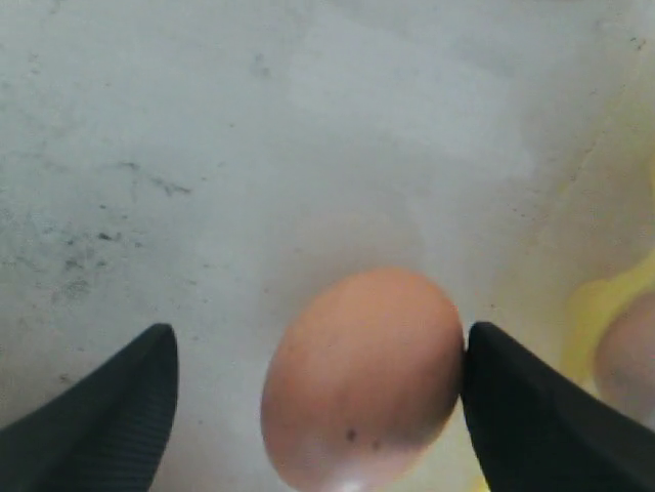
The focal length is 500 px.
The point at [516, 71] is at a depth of 12 cm.
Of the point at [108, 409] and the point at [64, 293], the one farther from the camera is the point at [64, 293].
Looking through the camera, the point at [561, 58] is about 12 cm away.
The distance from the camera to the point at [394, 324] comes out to 11 cm.
